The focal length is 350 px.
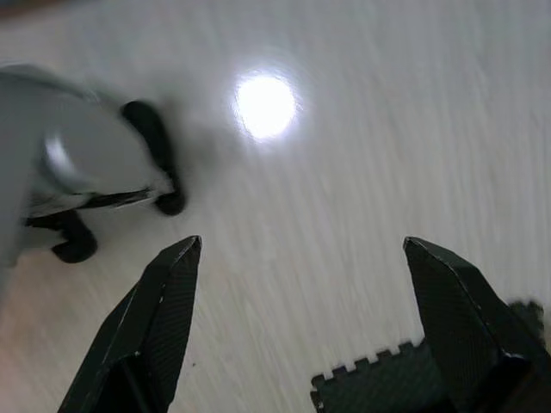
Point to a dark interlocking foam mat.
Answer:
[378,383]

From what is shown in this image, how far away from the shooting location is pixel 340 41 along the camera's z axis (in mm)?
553

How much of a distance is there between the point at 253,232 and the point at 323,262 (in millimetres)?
142

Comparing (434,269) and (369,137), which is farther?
(369,137)

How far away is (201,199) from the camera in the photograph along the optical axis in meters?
0.594

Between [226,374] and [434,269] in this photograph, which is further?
[226,374]

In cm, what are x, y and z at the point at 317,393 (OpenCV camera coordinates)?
(8.0, 37.1, 67.0)

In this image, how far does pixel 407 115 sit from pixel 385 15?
16.4 centimetres

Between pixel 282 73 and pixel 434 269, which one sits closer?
pixel 434 269

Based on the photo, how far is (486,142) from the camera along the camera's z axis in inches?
24.12

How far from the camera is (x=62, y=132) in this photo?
228mm

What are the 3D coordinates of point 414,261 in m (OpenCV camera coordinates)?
(0.042, 0.018, 0.104)

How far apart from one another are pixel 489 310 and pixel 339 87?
545 mm

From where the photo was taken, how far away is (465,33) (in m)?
0.566

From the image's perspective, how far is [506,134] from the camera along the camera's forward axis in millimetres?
612

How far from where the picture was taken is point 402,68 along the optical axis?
57.1cm

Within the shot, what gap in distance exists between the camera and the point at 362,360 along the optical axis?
26.33 inches

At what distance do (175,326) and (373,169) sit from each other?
1.865 feet
